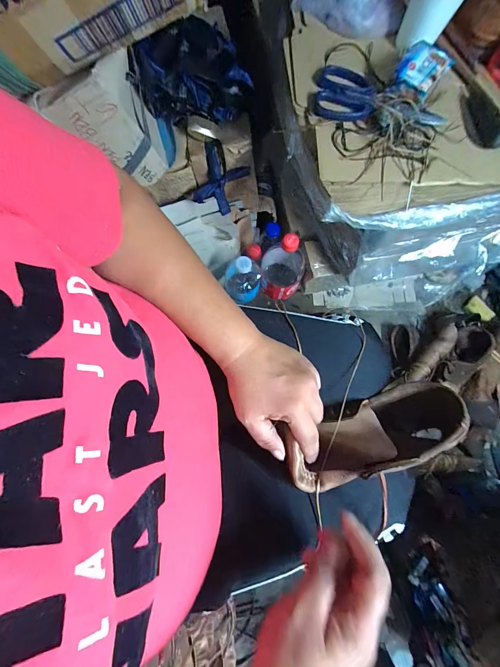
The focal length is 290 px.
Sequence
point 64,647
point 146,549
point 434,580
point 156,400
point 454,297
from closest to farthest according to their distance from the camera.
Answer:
point 64,647 → point 146,549 → point 156,400 → point 434,580 → point 454,297

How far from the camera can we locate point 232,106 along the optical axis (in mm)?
484

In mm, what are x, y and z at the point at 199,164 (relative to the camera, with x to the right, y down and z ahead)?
(-87, -287, 501)

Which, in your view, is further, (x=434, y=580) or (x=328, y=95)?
(x=434, y=580)

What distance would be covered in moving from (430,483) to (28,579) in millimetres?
809

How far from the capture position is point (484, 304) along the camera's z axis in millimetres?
812

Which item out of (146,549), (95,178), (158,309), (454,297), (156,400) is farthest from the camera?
(454,297)

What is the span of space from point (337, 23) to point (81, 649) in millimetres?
671

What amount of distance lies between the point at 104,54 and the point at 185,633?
2.696 feet

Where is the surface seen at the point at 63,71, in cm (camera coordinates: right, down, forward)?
(-22.7, -31.9, 35.8)

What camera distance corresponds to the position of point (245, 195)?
59.0cm

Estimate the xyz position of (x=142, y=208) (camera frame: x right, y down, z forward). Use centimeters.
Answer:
(-10.1, -11.8, 27.7)

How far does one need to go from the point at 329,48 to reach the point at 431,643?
1.06 m

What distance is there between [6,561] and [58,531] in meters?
0.02

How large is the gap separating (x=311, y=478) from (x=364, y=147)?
0.41 m

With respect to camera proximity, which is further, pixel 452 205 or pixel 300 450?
pixel 452 205

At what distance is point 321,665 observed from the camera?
0.601 ft

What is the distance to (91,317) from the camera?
161 millimetres

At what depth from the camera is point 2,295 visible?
0.437 ft

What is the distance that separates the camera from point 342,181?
378 mm

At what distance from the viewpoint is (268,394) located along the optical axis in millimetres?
276

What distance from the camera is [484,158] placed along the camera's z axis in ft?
1.31

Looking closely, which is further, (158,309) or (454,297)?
(454,297)
